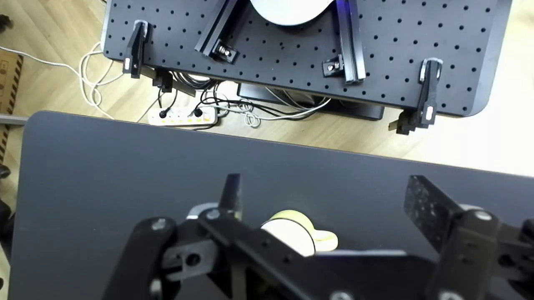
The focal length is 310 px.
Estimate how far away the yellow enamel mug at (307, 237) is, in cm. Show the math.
True span ≈ 9.6 cm
Opposite edges: (273, 215), (328, 251)
Apparent span = √((328 − 273)² + (251 − 215)²) = 66 px
Depth = focal length × true span / apparent span = 310 × 9.6 / 66 = 45.1 cm
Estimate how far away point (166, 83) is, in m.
0.65
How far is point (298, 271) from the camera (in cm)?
8.0
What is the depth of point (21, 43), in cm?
161.8
